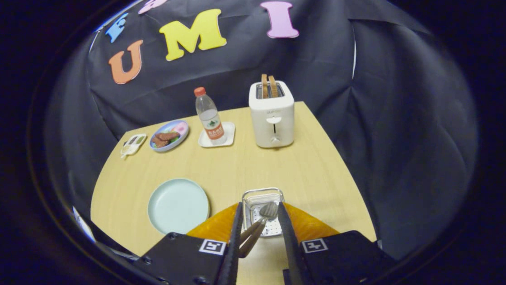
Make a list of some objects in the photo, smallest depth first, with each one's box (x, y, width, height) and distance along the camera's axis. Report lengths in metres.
- light green plate: [148, 178, 61, 56]; 0.317 m
- white toaster: [248, 81, 47, 67]; 0.360 m
- plastic water bottle: [194, 87, 33, 58]; 0.393 m
- white divided dish: [198, 122, 37, 25]; 0.561 m
- blue oval plate: [149, 120, 40, 32]; 0.599 m

